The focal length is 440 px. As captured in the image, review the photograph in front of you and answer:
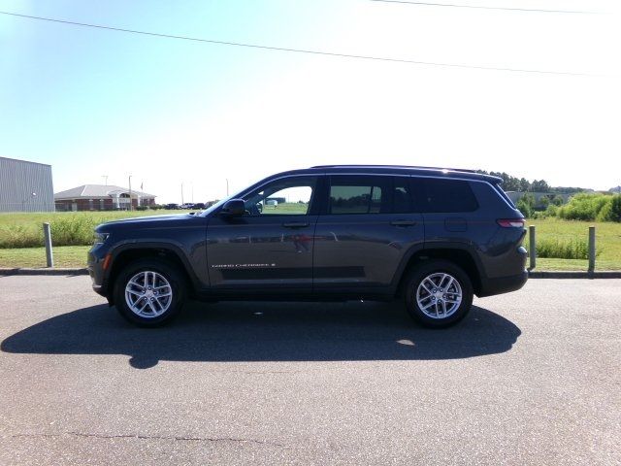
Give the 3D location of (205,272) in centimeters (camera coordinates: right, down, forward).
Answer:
(-129, 48, 542)

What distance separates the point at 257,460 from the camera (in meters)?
2.76

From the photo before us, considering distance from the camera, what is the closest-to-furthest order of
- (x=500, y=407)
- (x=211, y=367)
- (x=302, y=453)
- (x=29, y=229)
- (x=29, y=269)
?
(x=302, y=453)
(x=500, y=407)
(x=211, y=367)
(x=29, y=269)
(x=29, y=229)

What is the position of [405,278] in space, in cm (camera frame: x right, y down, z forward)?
(119, 57, 554)

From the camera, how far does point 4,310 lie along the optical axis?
21.3ft

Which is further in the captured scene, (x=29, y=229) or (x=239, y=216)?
(x=29, y=229)

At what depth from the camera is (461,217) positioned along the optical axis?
5.49 meters

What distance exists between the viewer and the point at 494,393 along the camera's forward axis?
370 cm

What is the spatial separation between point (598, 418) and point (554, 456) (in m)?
0.76

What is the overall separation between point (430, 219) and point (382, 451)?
3207mm

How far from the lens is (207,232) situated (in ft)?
17.7

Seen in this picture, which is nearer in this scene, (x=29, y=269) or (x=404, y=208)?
(x=404, y=208)

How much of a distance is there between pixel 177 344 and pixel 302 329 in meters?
1.50

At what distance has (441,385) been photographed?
3846 mm

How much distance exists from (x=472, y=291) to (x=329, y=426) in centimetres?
303

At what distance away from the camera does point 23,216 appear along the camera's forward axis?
144 feet

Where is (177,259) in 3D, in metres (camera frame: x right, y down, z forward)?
(-1.69, 0.34, 5.60)

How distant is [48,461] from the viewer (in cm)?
274

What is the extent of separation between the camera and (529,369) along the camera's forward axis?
421 cm

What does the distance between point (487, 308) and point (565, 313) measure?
1033 millimetres

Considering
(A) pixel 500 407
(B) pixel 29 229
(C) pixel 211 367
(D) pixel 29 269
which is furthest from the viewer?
(B) pixel 29 229

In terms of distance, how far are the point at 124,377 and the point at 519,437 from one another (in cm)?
329

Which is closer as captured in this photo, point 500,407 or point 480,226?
point 500,407
